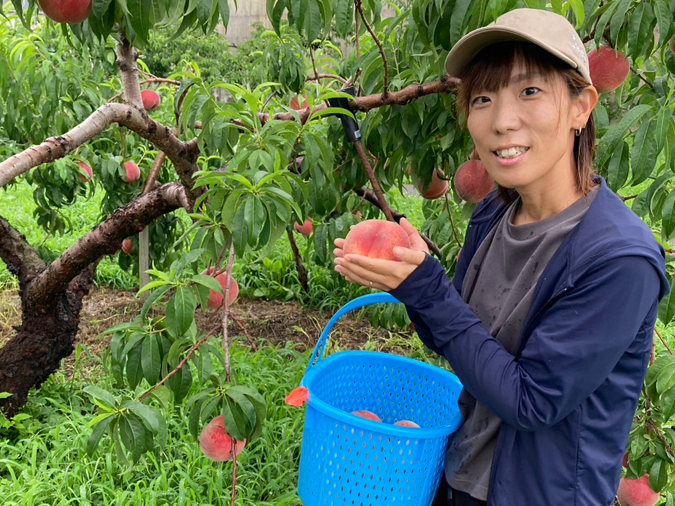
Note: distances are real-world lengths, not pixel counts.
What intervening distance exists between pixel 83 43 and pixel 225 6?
545 millimetres

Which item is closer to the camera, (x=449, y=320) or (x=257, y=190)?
(x=449, y=320)

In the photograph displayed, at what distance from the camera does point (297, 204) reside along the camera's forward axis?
3.98 feet

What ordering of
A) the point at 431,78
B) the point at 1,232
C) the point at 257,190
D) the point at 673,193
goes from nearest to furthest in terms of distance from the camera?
the point at 257,190 → the point at 673,193 → the point at 431,78 → the point at 1,232

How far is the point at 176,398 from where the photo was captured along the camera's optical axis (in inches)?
46.8

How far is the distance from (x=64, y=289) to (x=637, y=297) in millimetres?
2103

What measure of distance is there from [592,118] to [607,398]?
0.49 meters

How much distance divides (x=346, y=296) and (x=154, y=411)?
2.56 metres

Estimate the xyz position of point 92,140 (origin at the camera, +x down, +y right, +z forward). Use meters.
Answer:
(-0.54, -1.18, 2.83)

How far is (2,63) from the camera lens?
1.89m

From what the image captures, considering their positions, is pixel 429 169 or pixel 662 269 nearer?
pixel 662 269

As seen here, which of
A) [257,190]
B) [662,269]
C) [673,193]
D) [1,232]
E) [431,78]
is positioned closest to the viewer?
[662,269]

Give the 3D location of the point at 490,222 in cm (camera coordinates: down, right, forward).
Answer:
(-6, 32, 122)

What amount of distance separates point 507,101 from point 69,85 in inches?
77.3

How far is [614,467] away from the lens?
98 centimetres

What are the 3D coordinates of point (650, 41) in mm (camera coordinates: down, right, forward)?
(-482, 713, 1340)

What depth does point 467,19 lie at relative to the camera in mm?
1116

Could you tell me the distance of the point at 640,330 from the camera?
0.92 meters

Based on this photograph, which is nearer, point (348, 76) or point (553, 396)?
point (553, 396)

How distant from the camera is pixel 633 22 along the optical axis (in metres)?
1.23

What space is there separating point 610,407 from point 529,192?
38 centimetres

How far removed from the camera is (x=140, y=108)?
5.45ft

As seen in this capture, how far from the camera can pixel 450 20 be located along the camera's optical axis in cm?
114
